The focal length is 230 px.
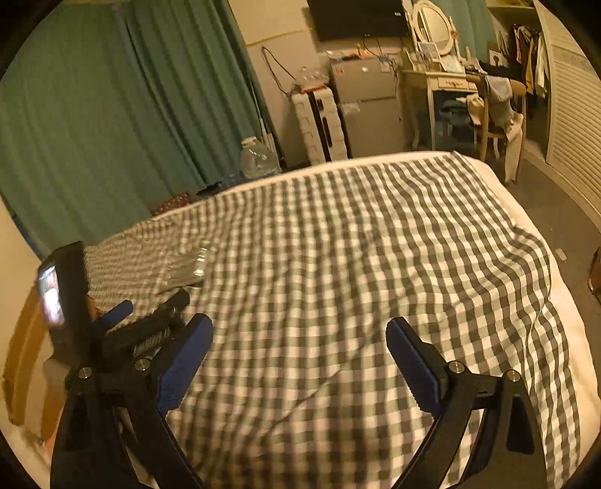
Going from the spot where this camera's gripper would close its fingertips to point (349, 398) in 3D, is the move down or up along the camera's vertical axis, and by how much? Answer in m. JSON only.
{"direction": "down", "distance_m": 0.077}

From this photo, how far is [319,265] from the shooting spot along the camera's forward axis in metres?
0.258

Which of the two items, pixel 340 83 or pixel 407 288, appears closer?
pixel 407 288

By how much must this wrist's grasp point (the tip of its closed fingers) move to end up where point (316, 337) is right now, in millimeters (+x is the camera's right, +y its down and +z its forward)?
(13, 42, 73)

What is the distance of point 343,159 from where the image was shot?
152.0 centimetres

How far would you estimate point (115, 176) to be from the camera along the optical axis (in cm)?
106.3

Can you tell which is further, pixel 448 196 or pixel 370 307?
pixel 448 196

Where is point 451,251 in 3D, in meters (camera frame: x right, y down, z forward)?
(0.161, -0.001, 0.211)

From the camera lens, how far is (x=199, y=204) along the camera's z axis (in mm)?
397

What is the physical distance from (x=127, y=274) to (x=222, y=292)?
0.258 m

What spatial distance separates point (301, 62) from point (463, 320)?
1.895 meters

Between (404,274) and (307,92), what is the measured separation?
142.8 cm

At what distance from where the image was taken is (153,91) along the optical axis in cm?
134.7

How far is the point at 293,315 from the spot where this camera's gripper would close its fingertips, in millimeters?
95

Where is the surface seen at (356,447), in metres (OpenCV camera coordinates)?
(0.042, 0.146, 0.125)

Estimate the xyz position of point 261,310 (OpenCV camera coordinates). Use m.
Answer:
(-0.041, 0.062, 0.238)

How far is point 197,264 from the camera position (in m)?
0.304

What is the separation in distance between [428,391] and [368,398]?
10.6 cm

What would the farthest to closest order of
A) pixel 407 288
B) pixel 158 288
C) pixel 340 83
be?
1. pixel 340 83
2. pixel 158 288
3. pixel 407 288

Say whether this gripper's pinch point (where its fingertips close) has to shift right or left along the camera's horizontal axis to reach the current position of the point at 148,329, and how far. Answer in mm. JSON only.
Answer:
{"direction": "left", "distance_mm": 128}

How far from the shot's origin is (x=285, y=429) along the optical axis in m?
0.150

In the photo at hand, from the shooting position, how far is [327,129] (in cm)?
136.1

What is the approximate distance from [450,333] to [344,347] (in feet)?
0.314

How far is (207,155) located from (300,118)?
106.6 centimetres

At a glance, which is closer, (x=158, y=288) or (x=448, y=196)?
(x=448, y=196)

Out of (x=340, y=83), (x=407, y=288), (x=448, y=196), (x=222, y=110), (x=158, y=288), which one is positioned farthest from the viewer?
(x=222, y=110)

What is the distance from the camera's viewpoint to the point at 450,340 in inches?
6.20
